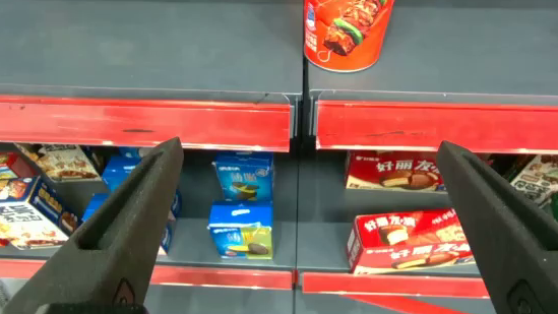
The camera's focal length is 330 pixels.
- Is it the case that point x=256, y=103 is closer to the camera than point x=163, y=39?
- yep
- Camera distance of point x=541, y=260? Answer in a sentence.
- Its depth is about 71 mm.
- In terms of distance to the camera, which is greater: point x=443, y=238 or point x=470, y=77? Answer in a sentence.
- Point x=443, y=238 is farther.
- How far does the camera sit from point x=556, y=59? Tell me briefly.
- Maybe 277 mm.
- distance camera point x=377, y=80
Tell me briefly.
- Maybe 267 mm.
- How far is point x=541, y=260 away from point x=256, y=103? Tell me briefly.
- Roughly 213 mm in a straight line.
